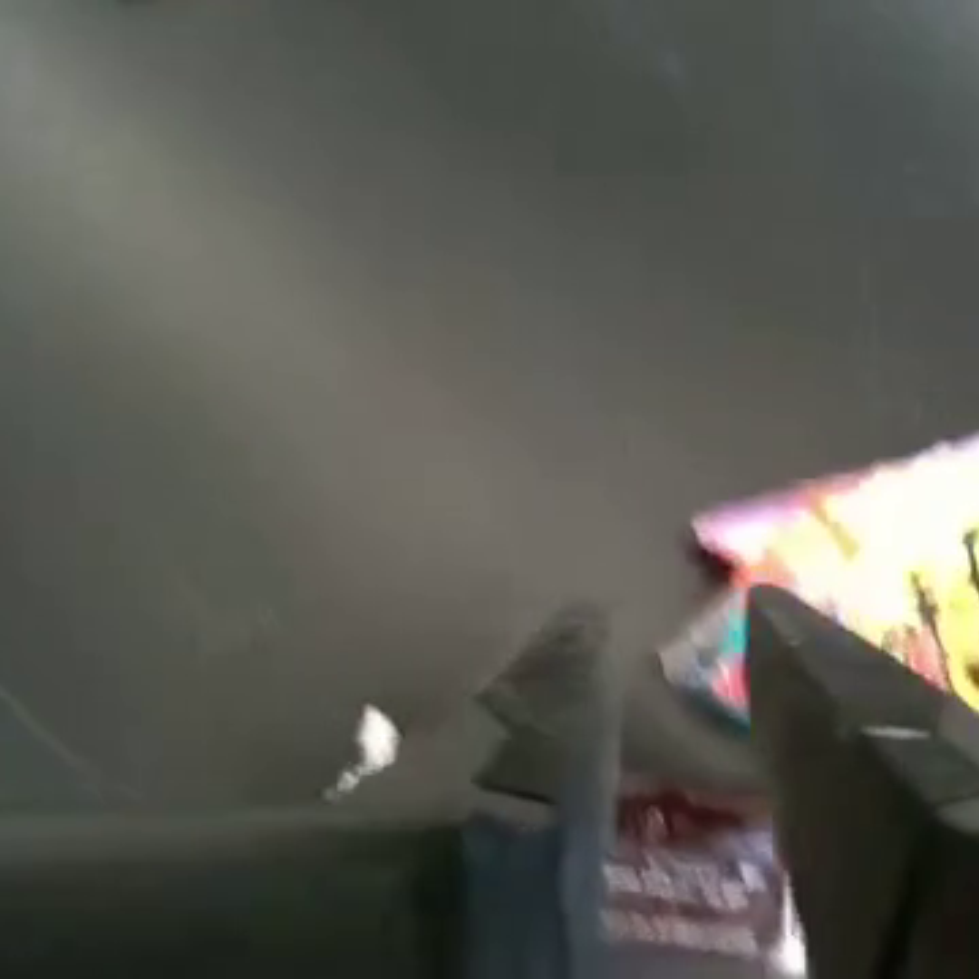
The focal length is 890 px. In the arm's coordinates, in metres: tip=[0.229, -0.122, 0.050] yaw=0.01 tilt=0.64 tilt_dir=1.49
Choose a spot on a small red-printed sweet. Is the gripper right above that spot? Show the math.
Small red-printed sweet: pixel (678, 885)
Going straight down, the gripper lands at: (626, 676)
Offset right in the image ~ 0.009 m
Offset up in the image ~ -0.037 m
Image right, in the arm's axes = (cos(yaw), sin(yaw)) = (cos(0.01), sin(0.01)) = (1.000, 0.010)
Image up, in the arm's axes = (-sin(yaw), cos(yaw)) = (-0.010, 1.000)
Move = offset right * image right + offset up * image up = 0.009 * (1.000, 0.010) + (-0.037) * (-0.010, 1.000) = (0.009, -0.037) m
New position = tip + move = (0.229, -0.122) + (0.009, -0.037) = (0.238, -0.159) m
Distance to move = sqrt(0.009**2 + (-0.037)**2) = 0.038 m
Lined up (within 0.02 m)? 0.038 >= 0.02, so no
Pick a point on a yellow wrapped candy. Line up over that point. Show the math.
Yellow wrapped candy: pixel (955, 613)
Going straight down, the gripper lands at: (626, 676)
Offset right in the image ~ 0.063 m
Offset up in the image ~ 0.012 m
Image right, in the arm's axes = (cos(yaw), sin(yaw)) = (cos(0.01), sin(0.01)) = (1.000, 0.010)
Image up, in the arm's axes = (-sin(yaw), cos(yaw)) = (-0.010, 1.000)
Move = offset right * image right + offset up * image up = 0.063 * (1.000, 0.010) + 0.012 * (-0.010, 1.000) = (0.063, 0.013) m
New position = tip + move = (0.229, -0.122) + (0.063, 0.013) = (0.292, -0.109) m
Distance to move = sqrt(0.063**2 + 0.013**2) = 0.064 m
Already lined up (within 0.02 m)? 0.064 >= 0.02, so no
